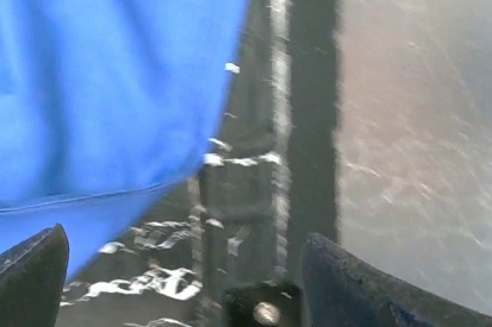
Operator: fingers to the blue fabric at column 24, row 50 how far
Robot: around 246mm
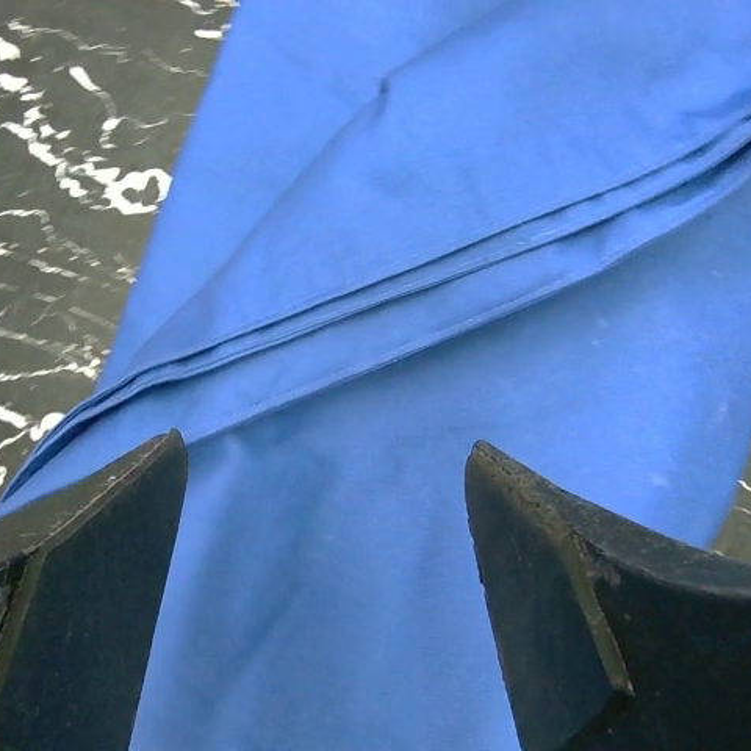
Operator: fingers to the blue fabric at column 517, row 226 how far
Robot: around 161mm
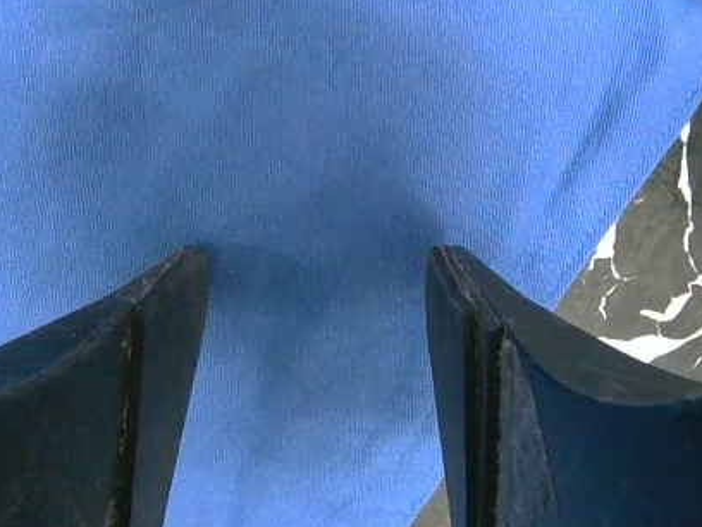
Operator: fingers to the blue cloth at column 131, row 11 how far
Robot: around 63mm
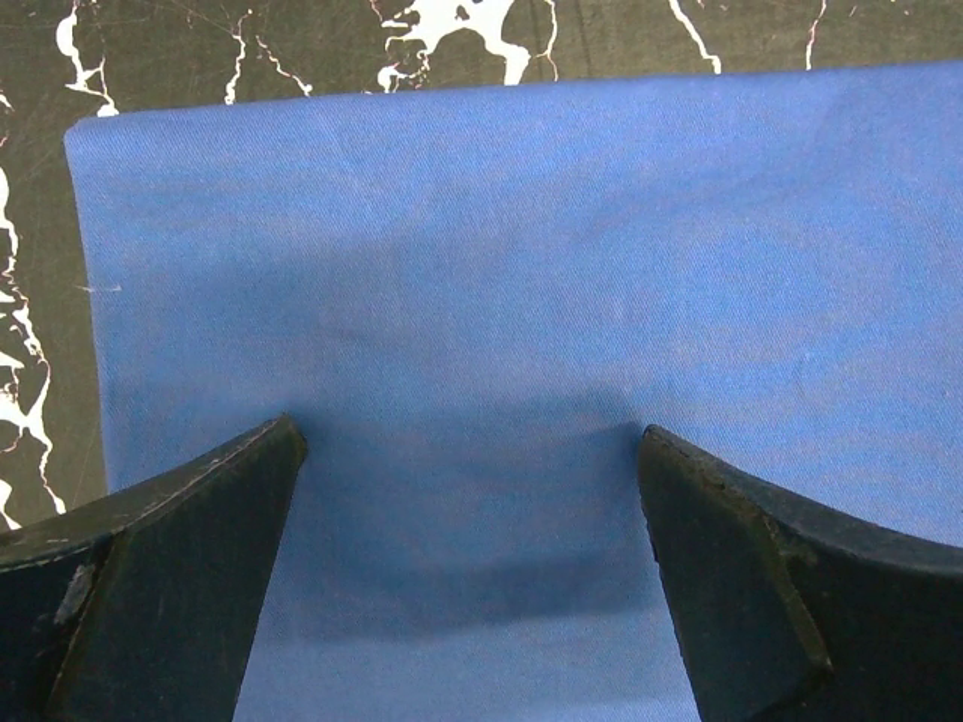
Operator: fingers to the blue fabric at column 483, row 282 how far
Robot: around 40mm
